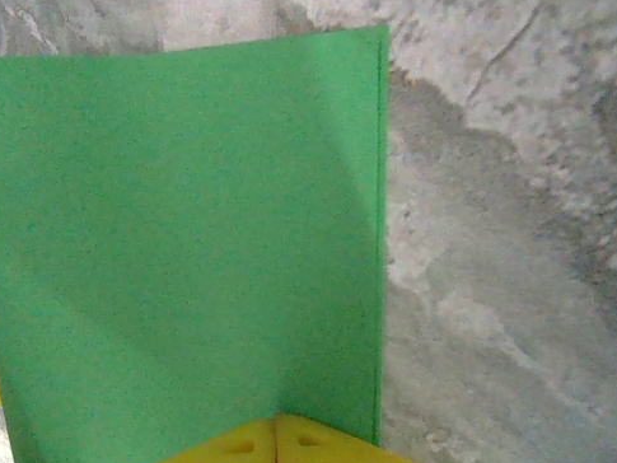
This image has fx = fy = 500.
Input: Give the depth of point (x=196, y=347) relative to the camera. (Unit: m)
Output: Looking through the camera, point (x=196, y=347) is about 0.093 m away.
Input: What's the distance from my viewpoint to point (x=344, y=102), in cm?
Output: In this image, the depth of point (x=344, y=102) is roughly 6.7 cm.
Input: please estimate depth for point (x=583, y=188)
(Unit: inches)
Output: Point (x=583, y=188) is at a depth of 2.1 in.
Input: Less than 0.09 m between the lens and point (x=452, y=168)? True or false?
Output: True
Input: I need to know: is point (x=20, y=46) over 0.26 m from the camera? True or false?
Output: False
